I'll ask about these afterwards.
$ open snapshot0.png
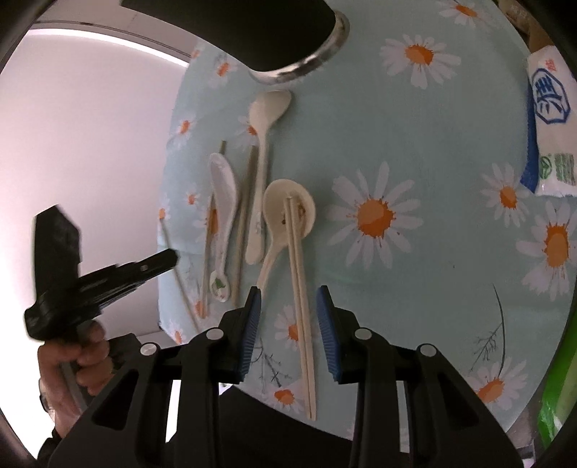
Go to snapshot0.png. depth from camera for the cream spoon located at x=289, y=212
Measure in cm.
Roughly 15.4 cm.
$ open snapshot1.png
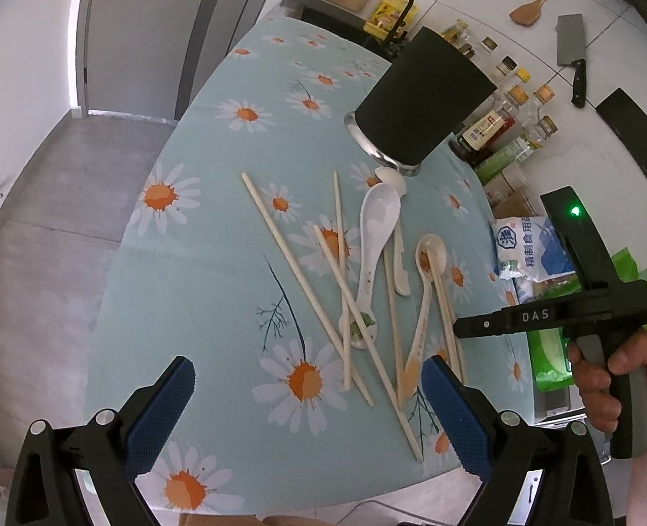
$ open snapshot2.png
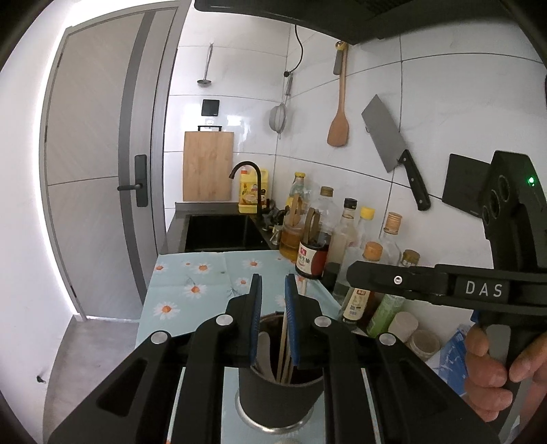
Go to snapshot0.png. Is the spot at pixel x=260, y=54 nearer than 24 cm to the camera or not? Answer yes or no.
Yes.
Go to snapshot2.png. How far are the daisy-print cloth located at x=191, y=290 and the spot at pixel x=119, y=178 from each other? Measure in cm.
Roughly 86.6 cm.
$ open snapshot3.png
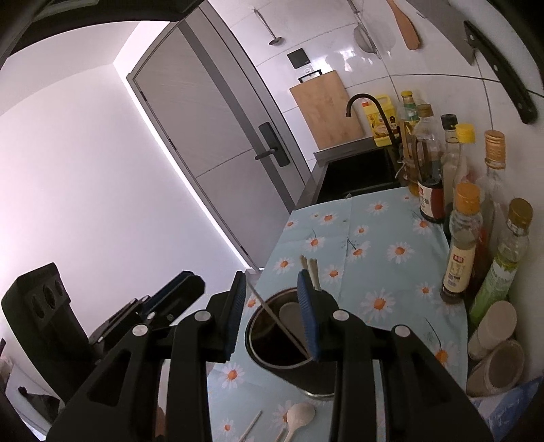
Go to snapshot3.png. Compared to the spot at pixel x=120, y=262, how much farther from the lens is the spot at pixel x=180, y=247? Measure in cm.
Roughly 40.4 cm.
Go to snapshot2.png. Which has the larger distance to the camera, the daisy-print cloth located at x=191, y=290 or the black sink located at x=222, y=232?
The black sink.
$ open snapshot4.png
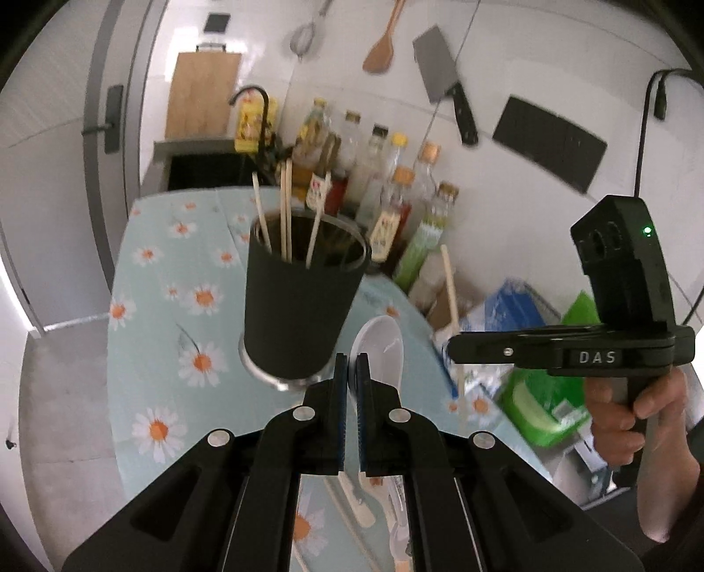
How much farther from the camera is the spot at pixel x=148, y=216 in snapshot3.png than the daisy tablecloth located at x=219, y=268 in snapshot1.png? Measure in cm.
115.4 cm.
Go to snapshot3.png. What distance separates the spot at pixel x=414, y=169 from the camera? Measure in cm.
Roughly 42.9 cm.
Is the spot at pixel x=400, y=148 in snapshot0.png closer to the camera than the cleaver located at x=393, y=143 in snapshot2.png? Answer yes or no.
Yes.
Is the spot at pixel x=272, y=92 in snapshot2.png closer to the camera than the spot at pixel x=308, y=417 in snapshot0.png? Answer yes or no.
No.
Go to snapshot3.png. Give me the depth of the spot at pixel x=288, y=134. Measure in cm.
Roughly 107.7 cm.
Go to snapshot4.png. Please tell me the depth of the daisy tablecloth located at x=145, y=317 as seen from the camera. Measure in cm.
Roughly 28.2 cm.
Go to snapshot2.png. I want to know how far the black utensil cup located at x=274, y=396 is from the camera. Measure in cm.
Roughly 15.2 cm.
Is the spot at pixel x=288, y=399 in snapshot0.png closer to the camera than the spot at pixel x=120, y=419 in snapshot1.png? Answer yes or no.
No.
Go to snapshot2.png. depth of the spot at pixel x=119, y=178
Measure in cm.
Roughly 89.4 cm.
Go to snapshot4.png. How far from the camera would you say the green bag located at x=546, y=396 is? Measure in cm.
Roughly 29.2 cm.
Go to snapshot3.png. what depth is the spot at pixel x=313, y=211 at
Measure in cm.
Roughly 68.5 cm.
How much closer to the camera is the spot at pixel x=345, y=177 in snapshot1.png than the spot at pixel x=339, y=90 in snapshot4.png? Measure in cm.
35.6 cm.
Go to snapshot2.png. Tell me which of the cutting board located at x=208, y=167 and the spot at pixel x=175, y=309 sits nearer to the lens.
The spot at pixel x=175, y=309.
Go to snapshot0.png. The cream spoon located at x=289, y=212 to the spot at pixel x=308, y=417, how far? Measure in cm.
Roughly 18.4 cm.
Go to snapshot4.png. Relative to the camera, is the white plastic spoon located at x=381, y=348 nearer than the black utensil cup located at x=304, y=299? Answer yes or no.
Yes.
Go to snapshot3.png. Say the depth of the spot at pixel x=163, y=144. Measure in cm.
Roughly 141.2 cm.
